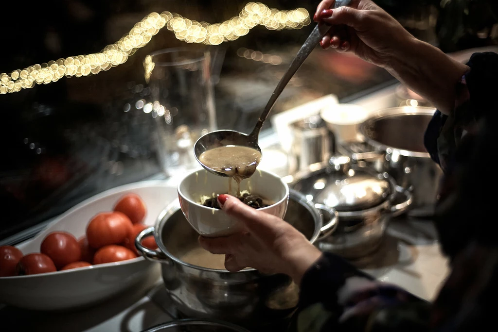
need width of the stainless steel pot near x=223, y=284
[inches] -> 9.4 inches wide.
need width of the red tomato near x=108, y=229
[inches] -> 2.8 inches wide.
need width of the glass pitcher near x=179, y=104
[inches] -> 5.3 inches wide.
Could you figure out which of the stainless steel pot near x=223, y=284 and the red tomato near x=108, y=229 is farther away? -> It's the red tomato.
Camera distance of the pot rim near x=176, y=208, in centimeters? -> The depth is 91.7 centimeters.
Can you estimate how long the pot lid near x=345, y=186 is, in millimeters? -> Roughly 154 millimeters at its longest.
